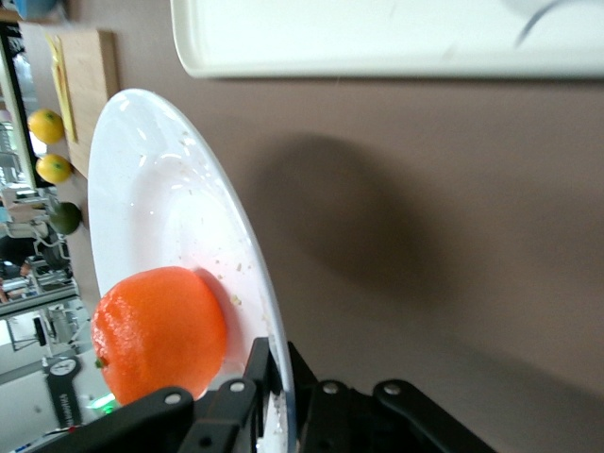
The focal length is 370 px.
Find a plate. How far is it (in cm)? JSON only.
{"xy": [164, 205], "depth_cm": 21.9}
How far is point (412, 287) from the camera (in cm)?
17.5
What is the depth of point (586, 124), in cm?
11.4
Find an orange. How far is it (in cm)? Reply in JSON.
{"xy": [158, 326], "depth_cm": 17.6}
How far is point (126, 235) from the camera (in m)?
0.240
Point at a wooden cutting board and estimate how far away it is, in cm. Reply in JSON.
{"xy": [89, 51], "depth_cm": 45.2}
